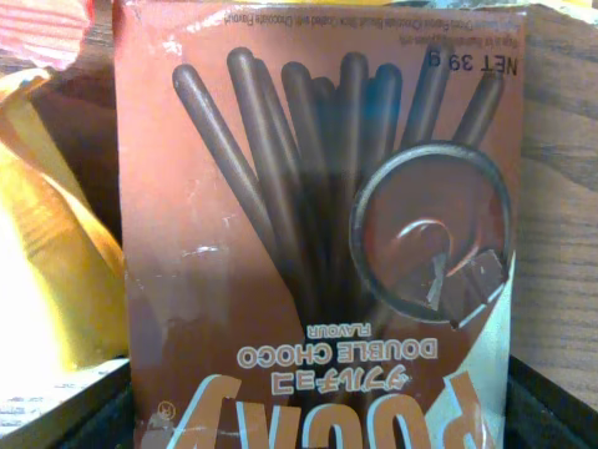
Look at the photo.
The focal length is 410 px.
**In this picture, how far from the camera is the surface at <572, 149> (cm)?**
10.1 cm.

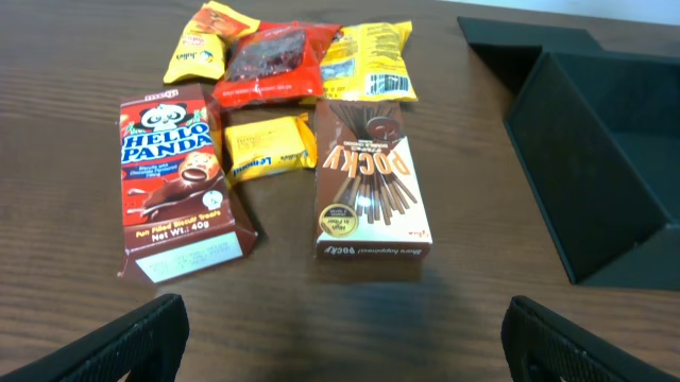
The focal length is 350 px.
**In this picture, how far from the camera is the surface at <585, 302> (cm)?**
23.2 cm.

